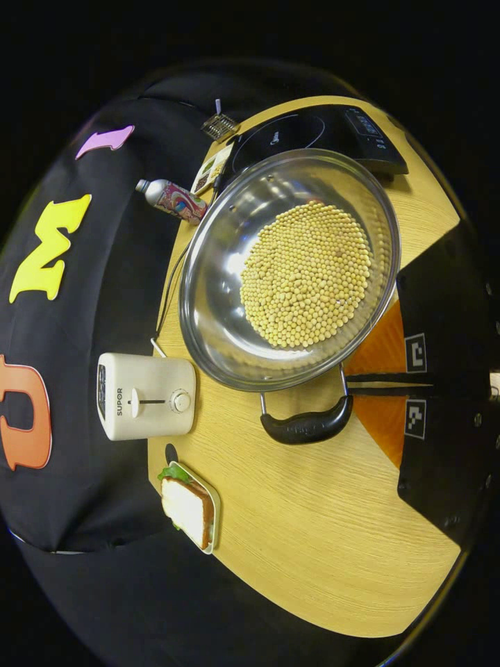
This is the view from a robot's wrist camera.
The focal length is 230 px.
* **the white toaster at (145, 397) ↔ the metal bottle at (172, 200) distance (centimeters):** 36.1
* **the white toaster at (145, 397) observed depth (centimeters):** 24.7
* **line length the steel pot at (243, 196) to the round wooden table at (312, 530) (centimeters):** 41.0
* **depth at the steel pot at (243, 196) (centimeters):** 26.4
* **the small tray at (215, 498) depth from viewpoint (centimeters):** 23.6
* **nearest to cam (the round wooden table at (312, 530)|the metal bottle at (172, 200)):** round wooden table
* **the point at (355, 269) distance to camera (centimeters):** 18.4
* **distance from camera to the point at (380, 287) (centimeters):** 14.8
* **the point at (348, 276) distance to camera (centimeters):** 18.8
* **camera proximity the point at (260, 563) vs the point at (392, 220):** point at (392, 220)
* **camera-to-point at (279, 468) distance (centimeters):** 19.9
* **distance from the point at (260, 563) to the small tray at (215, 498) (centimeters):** 12.1
